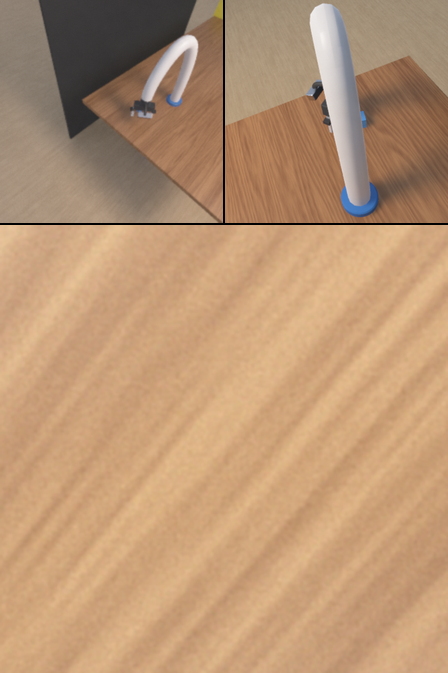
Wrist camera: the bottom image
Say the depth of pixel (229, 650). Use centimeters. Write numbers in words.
ten centimetres
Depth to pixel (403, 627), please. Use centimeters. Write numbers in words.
ten centimetres
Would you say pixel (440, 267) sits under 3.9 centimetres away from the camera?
no
